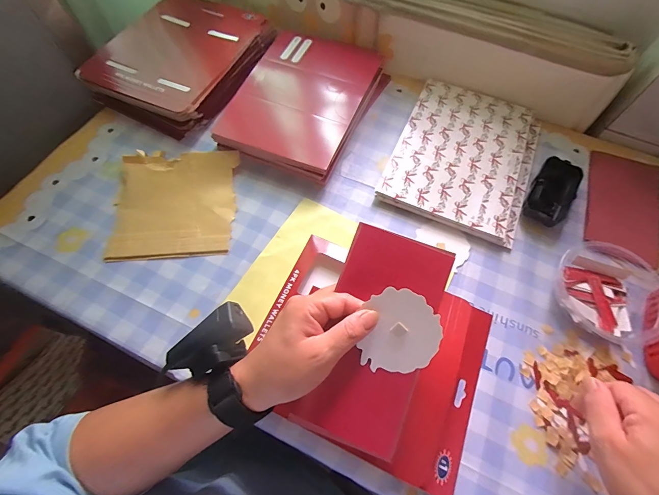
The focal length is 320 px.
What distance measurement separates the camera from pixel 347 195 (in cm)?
45.0

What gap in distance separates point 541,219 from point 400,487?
365 millimetres

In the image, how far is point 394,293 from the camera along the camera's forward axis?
25.9cm

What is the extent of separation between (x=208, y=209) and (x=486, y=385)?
0.389 m

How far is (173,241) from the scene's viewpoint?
1.303 ft

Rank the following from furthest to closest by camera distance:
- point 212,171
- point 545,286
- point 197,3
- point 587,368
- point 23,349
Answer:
1. point 23,349
2. point 197,3
3. point 212,171
4. point 545,286
5. point 587,368

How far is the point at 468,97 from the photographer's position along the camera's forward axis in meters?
0.528

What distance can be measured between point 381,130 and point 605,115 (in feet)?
1.151

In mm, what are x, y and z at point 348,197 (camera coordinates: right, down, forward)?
(27, -70, 449)

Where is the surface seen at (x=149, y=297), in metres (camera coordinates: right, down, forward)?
(-0.206, 0.057, 0.369)

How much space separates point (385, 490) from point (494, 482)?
0.342ft

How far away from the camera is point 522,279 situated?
400 millimetres

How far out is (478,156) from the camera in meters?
0.471

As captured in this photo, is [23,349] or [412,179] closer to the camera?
[412,179]

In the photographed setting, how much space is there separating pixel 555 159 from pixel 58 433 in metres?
0.634

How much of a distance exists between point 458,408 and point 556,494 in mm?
108

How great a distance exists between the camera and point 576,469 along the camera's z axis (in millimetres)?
311

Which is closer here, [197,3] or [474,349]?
[474,349]

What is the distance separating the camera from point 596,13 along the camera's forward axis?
570 mm

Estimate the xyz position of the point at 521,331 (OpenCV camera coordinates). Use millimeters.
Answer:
(222, 97, 371)

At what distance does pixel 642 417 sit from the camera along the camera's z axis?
0.762 feet

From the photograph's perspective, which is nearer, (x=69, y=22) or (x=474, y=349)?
(x=474, y=349)

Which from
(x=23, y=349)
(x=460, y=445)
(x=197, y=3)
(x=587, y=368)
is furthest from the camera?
(x=23, y=349)
